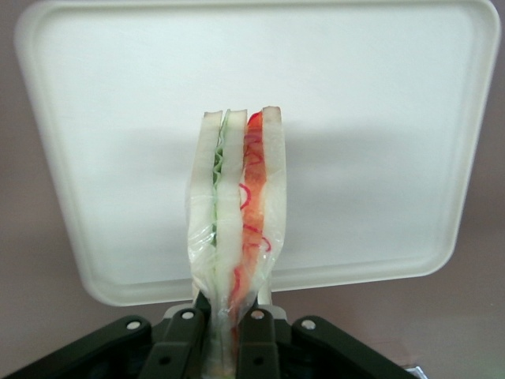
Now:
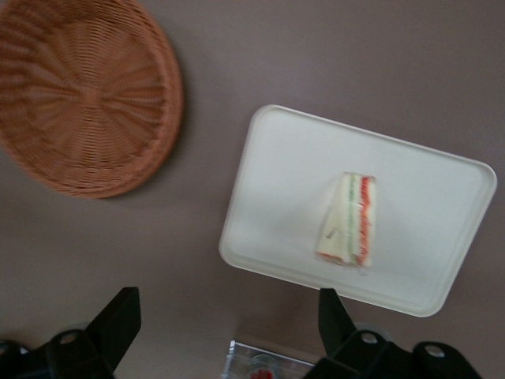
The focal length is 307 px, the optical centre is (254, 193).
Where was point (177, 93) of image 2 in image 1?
out of view
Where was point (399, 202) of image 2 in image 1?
[347, 115]
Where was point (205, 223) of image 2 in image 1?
[49, 259]
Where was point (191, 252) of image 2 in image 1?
[52, 307]
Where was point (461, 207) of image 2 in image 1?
[449, 88]
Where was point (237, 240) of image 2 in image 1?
[113, 265]
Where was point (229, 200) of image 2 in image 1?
[66, 209]
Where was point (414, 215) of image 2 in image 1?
[377, 129]
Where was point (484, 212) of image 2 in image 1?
[487, 85]
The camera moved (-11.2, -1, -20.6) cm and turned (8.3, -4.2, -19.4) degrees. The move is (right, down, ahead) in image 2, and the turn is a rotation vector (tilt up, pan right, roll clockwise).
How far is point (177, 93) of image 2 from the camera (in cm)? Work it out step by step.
In image 1: out of view, so can't triangulate
Depth by eye ≈ 41.0 cm
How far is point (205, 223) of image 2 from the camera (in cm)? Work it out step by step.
In image 1: (49, 259)
Lens distortion: small
Without the rotation = (49, 259) rotated by (-8.3, 4.2, 19.4) degrees = (58, 234)
Parallax in x = 58 - 205 = -147 px
Pixels from centre = 58 - 254 = -196 px
Depth = (focal length · move right - pixels from centre · move ahead) / parallax = (307 · (-11.2) - (-196) · (-20.6)) / (-147) = (-3438.4 - 4037.6) / (-147) = -7476 / (-147) = 50.9 cm
